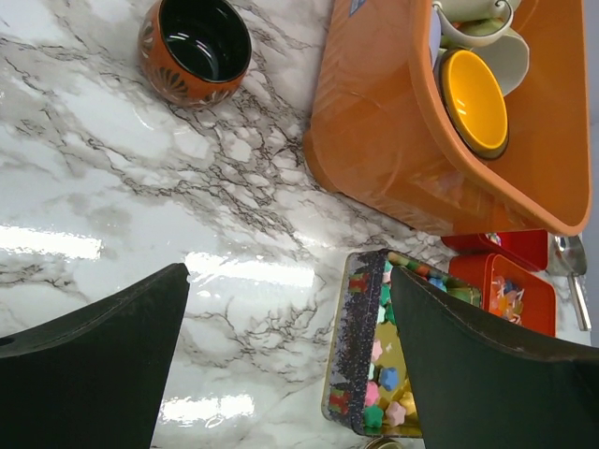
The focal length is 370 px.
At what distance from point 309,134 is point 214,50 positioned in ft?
0.368

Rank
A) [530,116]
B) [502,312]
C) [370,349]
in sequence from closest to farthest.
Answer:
1. [370,349]
2. [530,116]
3. [502,312]

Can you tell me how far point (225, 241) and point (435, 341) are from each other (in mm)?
241

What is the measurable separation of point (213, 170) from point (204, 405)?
0.193 m

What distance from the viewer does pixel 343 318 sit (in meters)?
0.365

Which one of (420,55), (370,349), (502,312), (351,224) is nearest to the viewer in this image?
(420,55)

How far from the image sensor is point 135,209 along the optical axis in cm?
27.8

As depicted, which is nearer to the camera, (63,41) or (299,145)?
(63,41)

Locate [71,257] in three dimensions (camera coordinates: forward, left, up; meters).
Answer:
(0.250, 0.159, -0.020)

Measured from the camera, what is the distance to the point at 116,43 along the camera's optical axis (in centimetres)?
28.5

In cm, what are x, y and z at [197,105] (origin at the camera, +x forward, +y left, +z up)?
(29.0, 8.3, 9.8)

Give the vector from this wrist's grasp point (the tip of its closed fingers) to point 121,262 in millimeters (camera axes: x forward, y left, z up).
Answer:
(119, 126, -6)

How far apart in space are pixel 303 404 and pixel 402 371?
130 mm

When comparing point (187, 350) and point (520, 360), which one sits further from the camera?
point (187, 350)

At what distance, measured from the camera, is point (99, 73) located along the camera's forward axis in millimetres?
275

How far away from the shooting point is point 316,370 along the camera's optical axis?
13.88 inches

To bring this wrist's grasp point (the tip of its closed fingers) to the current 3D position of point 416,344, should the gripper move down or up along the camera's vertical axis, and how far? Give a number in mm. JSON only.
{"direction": "down", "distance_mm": 18}

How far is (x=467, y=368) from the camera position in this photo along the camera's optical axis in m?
0.080

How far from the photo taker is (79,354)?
3.09 inches

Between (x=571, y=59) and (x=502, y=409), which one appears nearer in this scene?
(x=502, y=409)

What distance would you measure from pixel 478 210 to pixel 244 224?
0.210 m

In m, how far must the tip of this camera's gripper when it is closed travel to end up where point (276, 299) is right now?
0.195

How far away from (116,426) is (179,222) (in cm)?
21.6

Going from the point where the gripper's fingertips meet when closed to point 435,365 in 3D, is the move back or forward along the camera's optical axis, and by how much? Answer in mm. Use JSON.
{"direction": "back", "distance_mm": 50}

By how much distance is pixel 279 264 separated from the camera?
34.4cm

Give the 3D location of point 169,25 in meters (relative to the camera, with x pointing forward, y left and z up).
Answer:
(0.282, 0.103, 0.158)

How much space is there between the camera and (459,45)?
0.407 metres
